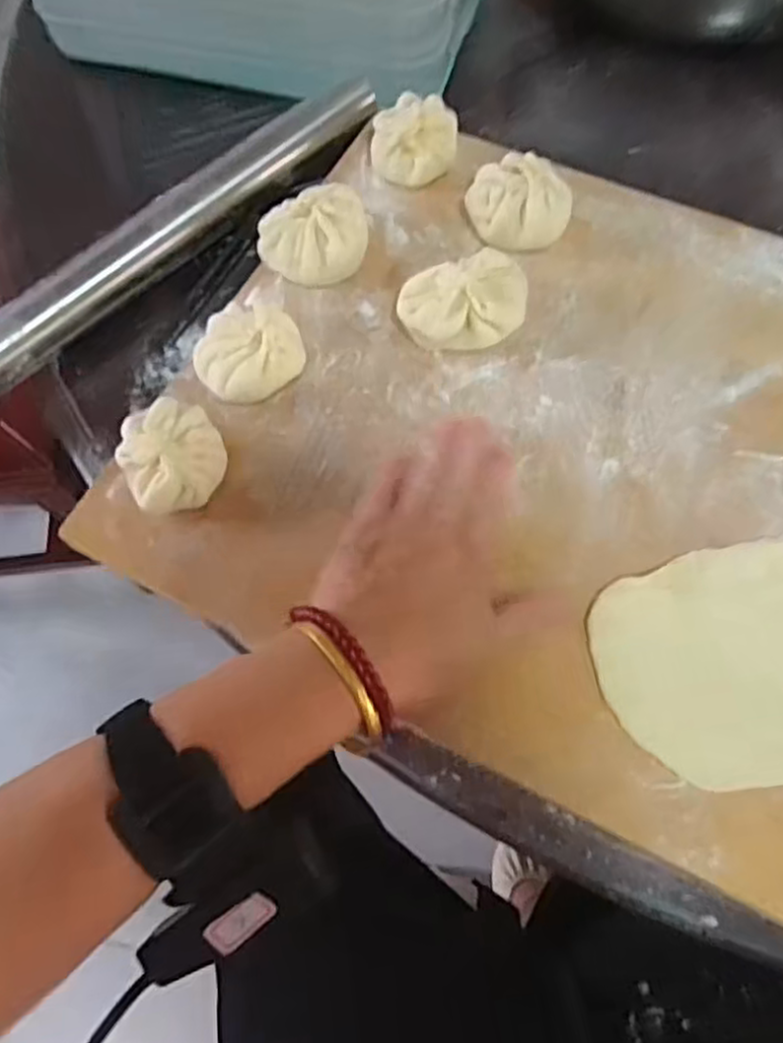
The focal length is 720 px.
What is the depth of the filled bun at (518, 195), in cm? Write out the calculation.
Edge pixels: (463, 201), (573, 201)
Real size ≈ 6.4 cm
Size in the image = 573 - 463 = 110 px
Distance = focal length × real size / size in the image = 720 × 6.4 / 110 = 41.9 cm
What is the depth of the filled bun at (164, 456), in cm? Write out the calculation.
Edge pixels: (167, 396), (167, 515)
Real size ≈ 6.0 cm
Size in the image = 515 - 396 = 119 px
Distance = focal length × real size / size in the image = 720 × 6.0 / 119 = 36.3 cm
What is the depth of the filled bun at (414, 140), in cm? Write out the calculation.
Edge pixels: (412, 92), (412, 189)
Real size ≈ 5.9 cm
Size in the image = 189 - 92 = 97 px
Distance = focal length × real size / size in the image = 720 × 5.9 / 97 = 43.8 cm
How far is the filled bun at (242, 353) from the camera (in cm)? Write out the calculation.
Edge pixels: (192, 355), (306, 355)
Real size ≈ 6.1 cm
Size in the image = 306 - 192 = 114 px
Distance = focal length × real size / size in the image = 720 × 6.1 / 114 = 38.5 cm
